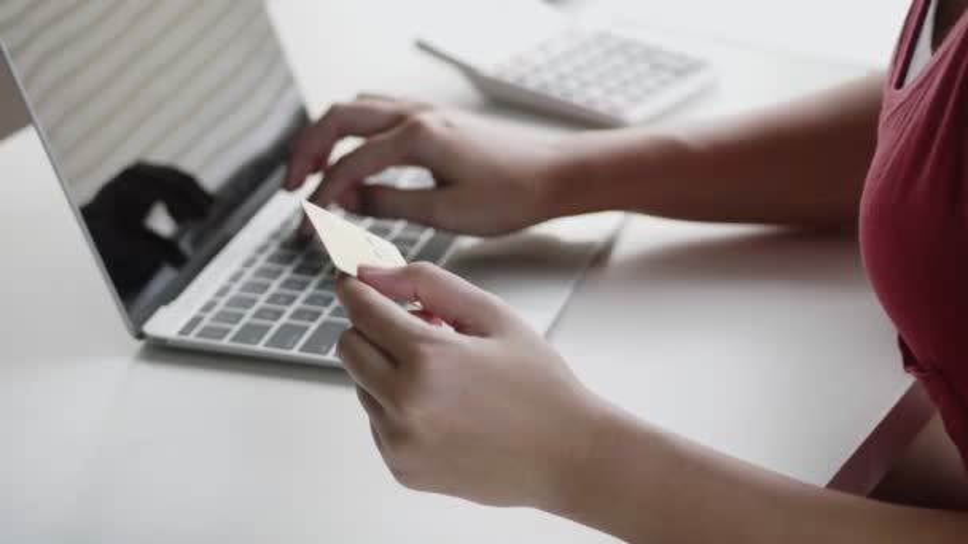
the laptop keyboard observed depth: 101.5 centimetres
depth order the calculator at pixel (589, 77) vs the white card at pixel (351, 242) - farther: The calculator
sensor-to-spot at (585, 333) distance: 98.5 centimetres
depth to the spot at (530, 301): 100.8 centimetres
measured distance the laptop keyboard at pixel (296, 290) to the spot at (202, 344): 6.0 centimetres
